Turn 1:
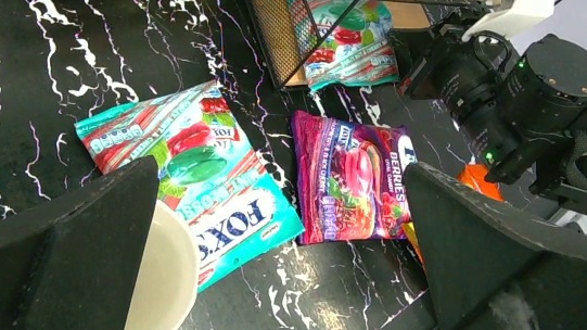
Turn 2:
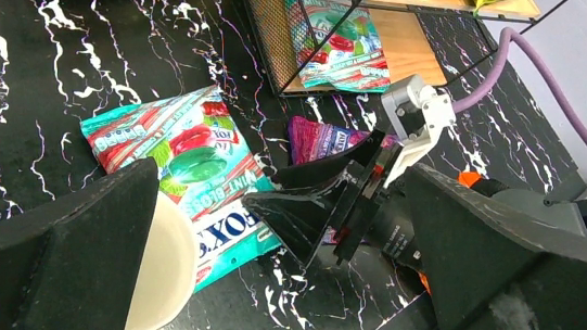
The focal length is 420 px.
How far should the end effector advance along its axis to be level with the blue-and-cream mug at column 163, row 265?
about 7 millimeters
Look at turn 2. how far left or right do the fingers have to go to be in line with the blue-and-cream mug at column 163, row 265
69 millimeters to the left
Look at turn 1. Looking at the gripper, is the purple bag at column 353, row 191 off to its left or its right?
right
